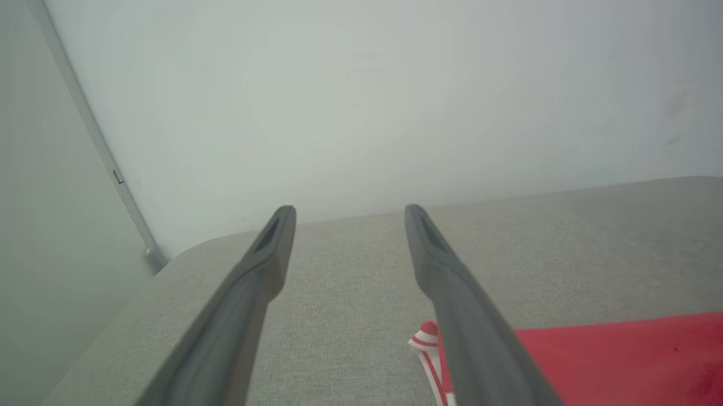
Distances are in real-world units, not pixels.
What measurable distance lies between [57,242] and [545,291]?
2.805 feet

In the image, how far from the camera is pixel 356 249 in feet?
1.343

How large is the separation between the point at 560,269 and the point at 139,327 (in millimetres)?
515

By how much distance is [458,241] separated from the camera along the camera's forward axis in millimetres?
393

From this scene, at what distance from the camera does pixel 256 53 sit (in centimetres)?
58.6

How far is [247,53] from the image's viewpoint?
0.585 m

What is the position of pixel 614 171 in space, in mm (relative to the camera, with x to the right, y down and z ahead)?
(649, -54, 684)

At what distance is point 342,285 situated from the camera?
1.111ft

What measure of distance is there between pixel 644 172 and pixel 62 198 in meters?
1.372

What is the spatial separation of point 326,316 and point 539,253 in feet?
0.889

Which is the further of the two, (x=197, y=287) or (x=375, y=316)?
(x=197, y=287)

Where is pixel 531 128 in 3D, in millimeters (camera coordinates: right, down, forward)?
(402, -151, 645)

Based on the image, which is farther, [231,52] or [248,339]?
[231,52]

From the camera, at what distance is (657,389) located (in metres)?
0.188

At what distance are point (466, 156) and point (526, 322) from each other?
0.474 meters

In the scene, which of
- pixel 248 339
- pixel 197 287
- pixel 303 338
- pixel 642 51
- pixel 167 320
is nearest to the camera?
pixel 248 339

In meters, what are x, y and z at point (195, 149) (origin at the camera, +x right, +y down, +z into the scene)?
(-0.405, -0.106, 0.670)

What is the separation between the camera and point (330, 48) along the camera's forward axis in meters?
0.582

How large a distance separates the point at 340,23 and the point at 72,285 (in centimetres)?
78.9

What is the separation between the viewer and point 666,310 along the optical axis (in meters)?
0.243

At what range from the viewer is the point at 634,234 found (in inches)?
13.79

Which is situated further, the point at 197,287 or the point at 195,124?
the point at 195,124

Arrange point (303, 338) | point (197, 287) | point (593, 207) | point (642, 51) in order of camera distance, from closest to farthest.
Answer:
point (303, 338)
point (197, 287)
point (593, 207)
point (642, 51)
